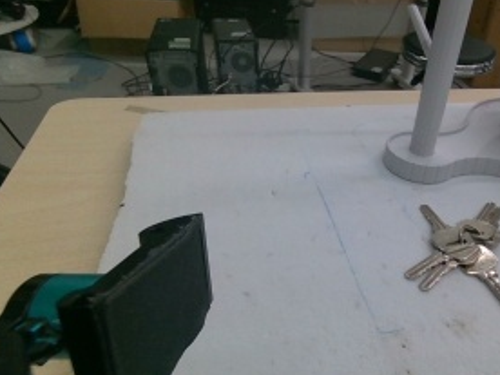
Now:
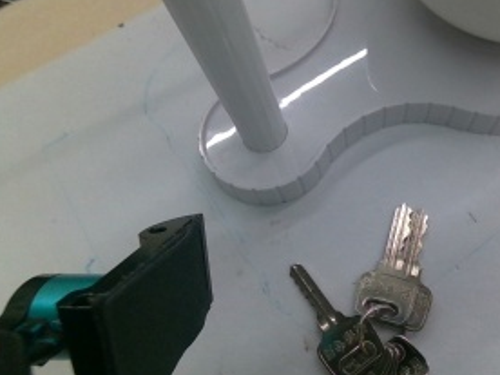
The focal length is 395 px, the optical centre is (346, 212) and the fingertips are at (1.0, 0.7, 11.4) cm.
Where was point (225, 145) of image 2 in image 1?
[400, 147]
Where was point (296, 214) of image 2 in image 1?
[428, 189]
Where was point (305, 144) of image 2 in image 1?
[443, 158]
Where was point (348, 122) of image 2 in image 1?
[468, 156]
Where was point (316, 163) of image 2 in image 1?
[448, 165]
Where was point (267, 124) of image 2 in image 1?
[428, 141]
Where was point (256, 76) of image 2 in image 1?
[436, 117]
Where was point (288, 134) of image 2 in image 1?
[434, 154]
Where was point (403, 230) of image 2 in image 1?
[490, 209]
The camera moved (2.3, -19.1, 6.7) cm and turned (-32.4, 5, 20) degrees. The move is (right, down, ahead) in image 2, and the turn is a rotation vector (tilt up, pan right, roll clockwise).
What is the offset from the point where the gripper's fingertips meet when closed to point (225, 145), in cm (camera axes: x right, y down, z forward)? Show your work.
In image 1: (400, 147)
Lens distortion: small
With the camera's turn undone = (400, 147) rotated by (32.4, -5, -20) degrees = (295, -149)
Disparity in y = -149 − 145 = -294 px
Pixels from centre = -149 − 212 = -361 px
Depth = (focal length × move down − pixels from centre × move ahead) / disparity = (395 × (-19.1) − (-361) × 6.7) / (-294) = (-7544.5 − (-2418.7)) / (-294) = -5125.8 / (-294) = 17.4 cm
Right of the camera = (x − centre x) × depth / focal length = (225 − 346) × 17.4 / 395 = -5.3 cm
Down from the camera = (y − centre y) × depth / focal length = (145 − 212) × 17.4 / 395 = -3.0 cm
Offset = (right, down, depth) − fingertips = (-5.3, -3.0, 17.4) − (1.0, 0.7, 11.4) = (-6.3, -3.7, 6.0) cm
If I closed now, would that point be between the fingertips? no
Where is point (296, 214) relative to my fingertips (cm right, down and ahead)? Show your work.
In image 1: (428, 189)
Lens distortion: small
With the camera's turn undone = (428, 189) rotated by (32.4, -5, -20) degrees = (347, -95)
Disparity in y = -95 − 214 = -309 px
Pixels from centre = -95 − 212 = -307 px
Depth = (focal length × move down − pixels from centre × move ahead) / disparity = (395 × (-19.1) − (-307) × 6.7) / (-309) = (-7544.5 − (-2056.9)) / (-309) = -5487.6 / (-309) = 17.8 cm
Right of the camera = (x − centre x) × depth / focal length = (296 − 346) × 17.8 / 395 = -2.3 cm
Down from the camera = (y − centre y) × depth / focal length = (214 − 212) × 17.8 / 395 = 0.1 cm
Offset = (right, down, depth) − fingertips = (-2.3, 0.1, 17.8) − (1.0, 0.7, 11.4) = (-3.3, -0.6, 6.4) cm
If I closed now, would that point be between the fingertips? no
